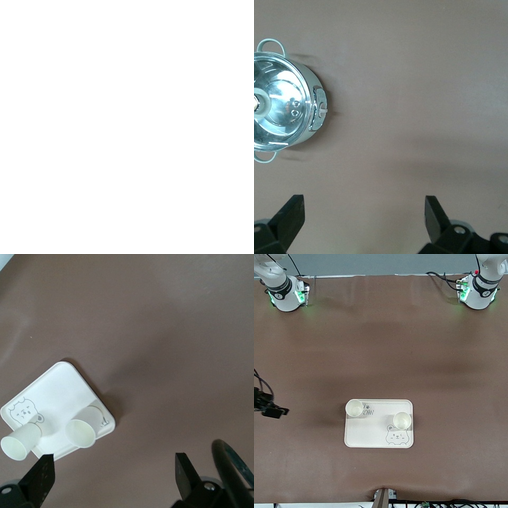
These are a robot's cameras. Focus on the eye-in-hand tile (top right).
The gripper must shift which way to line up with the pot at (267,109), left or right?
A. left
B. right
A
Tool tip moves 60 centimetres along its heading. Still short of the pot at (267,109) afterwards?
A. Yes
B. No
B
